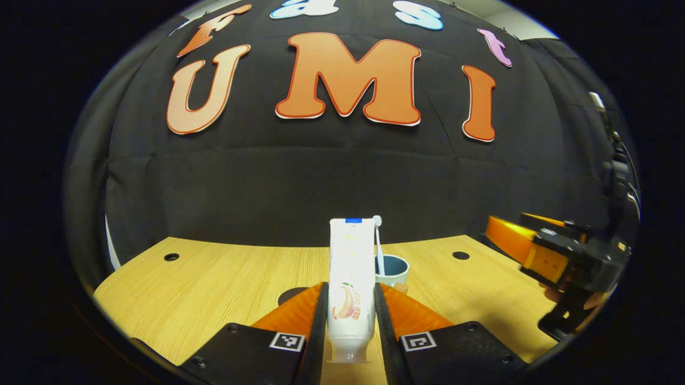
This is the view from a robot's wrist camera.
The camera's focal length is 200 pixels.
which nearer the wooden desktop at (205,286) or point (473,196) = the wooden desktop at (205,286)
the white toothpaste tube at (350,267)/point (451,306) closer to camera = the white toothpaste tube at (350,267)
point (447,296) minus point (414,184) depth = -22.7 cm
